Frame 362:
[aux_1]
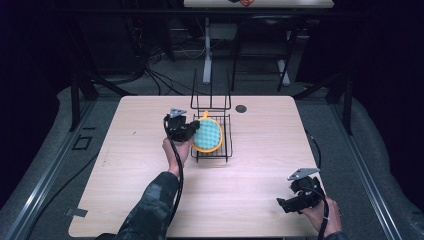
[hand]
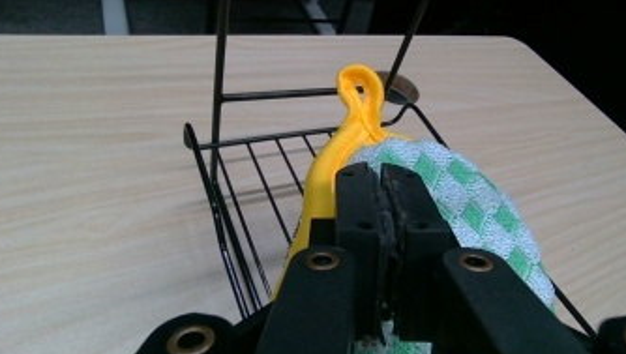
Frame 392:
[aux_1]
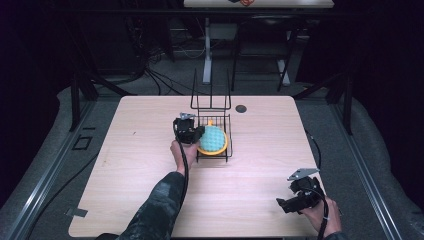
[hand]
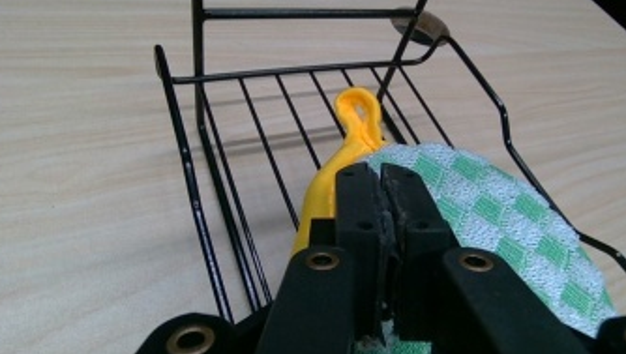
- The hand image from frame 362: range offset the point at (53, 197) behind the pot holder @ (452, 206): 4.0 inches.
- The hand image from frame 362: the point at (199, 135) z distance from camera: 10.9 inches.
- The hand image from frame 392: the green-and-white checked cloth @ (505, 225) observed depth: 4.8 inches.
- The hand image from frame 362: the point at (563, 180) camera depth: 13.0 inches.
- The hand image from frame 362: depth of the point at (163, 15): 57.5 inches.
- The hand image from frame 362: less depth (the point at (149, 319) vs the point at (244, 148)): The point at (149, 319).
